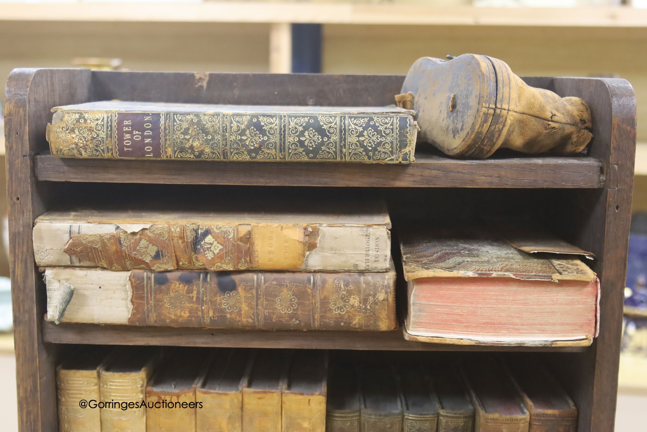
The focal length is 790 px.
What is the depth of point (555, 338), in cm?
67.9
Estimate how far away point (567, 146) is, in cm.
70.7
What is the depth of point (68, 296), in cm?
68.7
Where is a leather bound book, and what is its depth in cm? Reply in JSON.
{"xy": [233, 132], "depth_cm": 65.6}
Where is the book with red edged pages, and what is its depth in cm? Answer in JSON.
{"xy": [497, 288], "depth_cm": 67.6}
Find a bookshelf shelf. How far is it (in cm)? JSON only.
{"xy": [338, 175], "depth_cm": 67.4}
